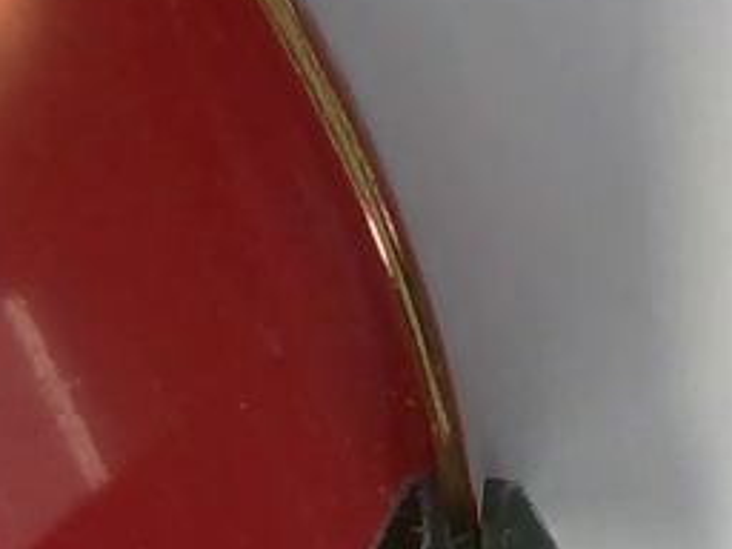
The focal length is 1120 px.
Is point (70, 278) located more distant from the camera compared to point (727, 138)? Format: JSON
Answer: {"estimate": true}
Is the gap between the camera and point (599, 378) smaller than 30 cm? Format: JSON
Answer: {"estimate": true}
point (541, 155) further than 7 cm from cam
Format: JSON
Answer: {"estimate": true}
